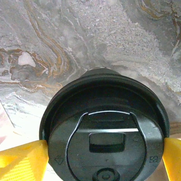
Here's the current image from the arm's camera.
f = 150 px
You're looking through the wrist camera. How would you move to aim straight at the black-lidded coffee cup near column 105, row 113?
0mm to the left / 27mm up.
